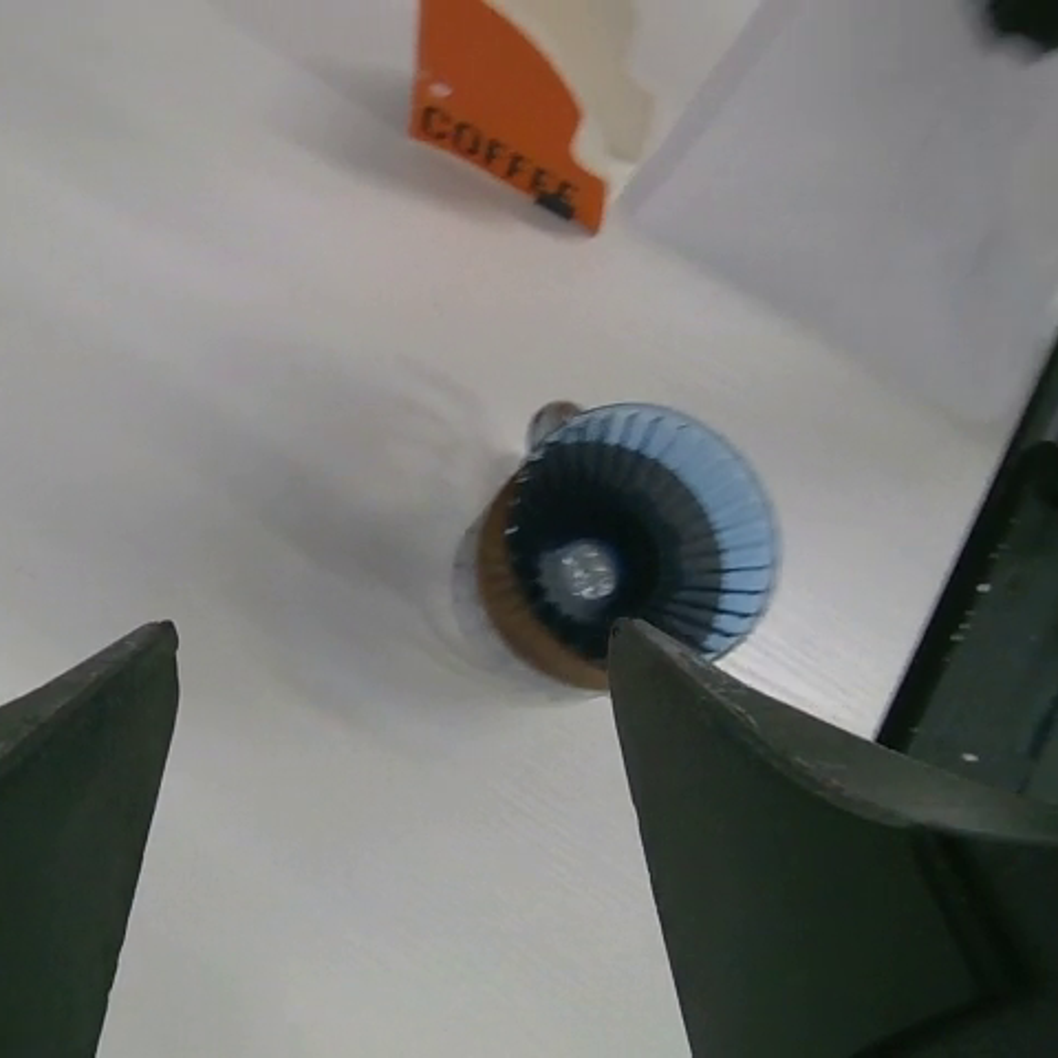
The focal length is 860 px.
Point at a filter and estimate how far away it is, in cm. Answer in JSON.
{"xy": [631, 512], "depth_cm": 33.5}
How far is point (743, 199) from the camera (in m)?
0.506
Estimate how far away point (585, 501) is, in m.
0.333
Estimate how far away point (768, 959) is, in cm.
8.7
